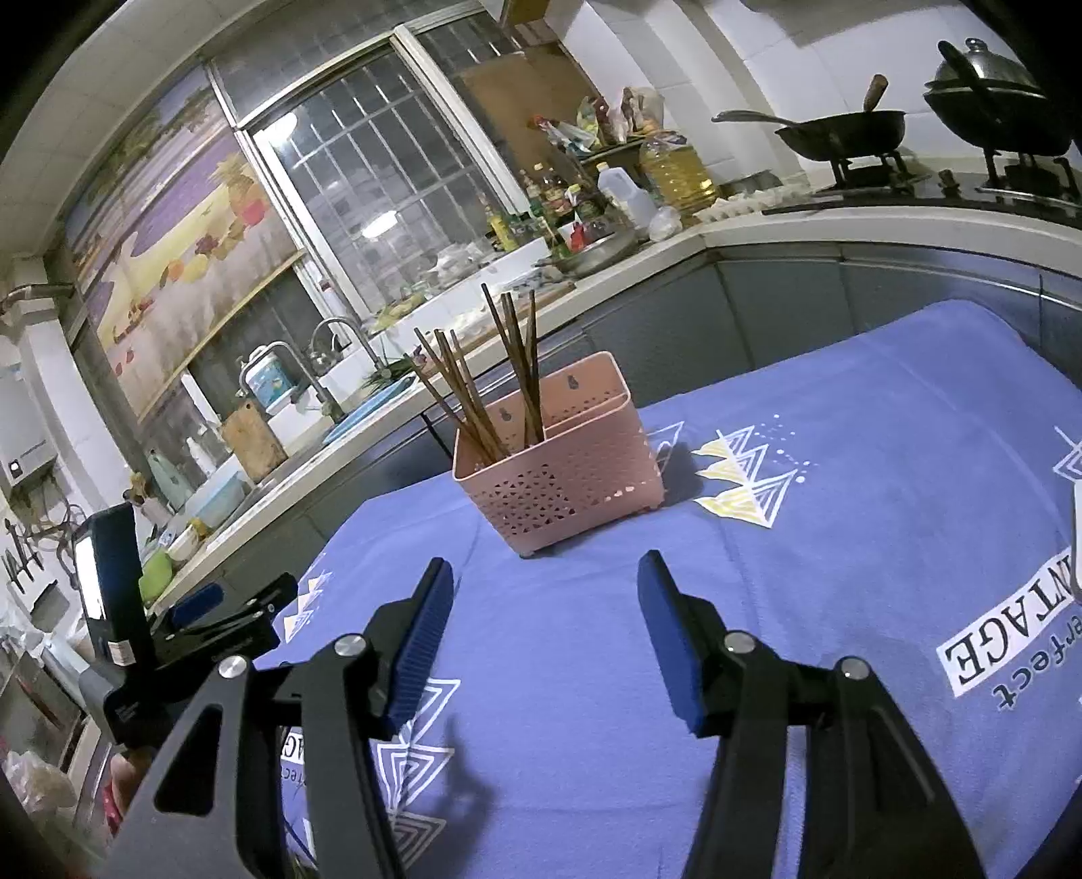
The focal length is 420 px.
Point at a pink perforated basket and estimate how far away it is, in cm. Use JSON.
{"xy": [592, 471], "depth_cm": 34.0}
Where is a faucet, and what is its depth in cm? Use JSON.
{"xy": [328, 401], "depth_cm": 112.3}
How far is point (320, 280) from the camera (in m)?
1.182
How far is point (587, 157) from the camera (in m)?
1.011
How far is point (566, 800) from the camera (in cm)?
18.7
